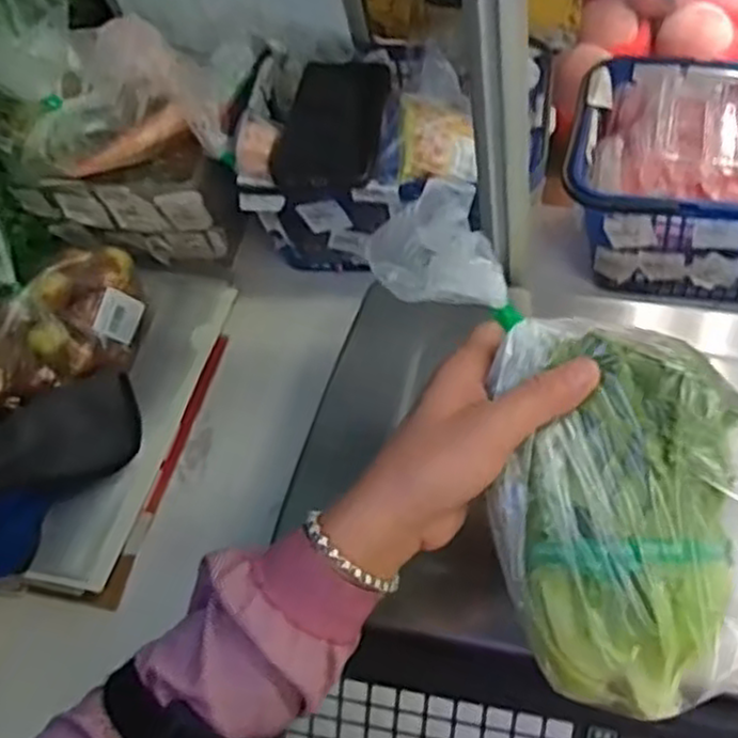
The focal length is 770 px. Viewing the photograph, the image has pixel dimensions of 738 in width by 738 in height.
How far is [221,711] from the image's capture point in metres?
0.340

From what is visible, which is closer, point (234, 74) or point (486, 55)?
point (486, 55)

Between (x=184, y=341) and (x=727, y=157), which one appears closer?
(x=727, y=157)

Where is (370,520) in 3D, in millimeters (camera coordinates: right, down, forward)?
(1, 69, 346)

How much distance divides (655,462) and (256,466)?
1.378 feet

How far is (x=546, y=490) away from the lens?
34.8 centimetres

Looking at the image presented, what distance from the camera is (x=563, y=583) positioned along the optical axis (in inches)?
13.73

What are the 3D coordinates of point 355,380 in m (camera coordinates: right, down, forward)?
(-0.008, 0.009, 0.532)

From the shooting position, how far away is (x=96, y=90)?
2.198ft

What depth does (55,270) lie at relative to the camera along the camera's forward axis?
70.4 centimetres

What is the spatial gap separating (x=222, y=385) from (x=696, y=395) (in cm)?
47.7

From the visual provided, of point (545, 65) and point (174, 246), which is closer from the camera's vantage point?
point (545, 65)

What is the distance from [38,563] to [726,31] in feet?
2.752

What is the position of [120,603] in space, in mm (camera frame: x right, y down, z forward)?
(-193, 187, 627)

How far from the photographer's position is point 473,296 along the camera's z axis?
356 millimetres

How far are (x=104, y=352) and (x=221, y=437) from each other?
118mm

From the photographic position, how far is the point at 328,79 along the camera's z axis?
29.71 inches

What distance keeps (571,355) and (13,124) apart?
53.2 centimetres

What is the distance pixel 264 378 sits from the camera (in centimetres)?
72.1

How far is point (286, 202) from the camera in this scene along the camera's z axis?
0.672 m

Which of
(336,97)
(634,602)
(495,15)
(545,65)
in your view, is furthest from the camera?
(336,97)

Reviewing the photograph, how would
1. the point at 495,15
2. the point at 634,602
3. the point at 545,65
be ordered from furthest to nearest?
1. the point at 545,65
2. the point at 495,15
3. the point at 634,602

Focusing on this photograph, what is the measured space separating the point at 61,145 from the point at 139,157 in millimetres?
68
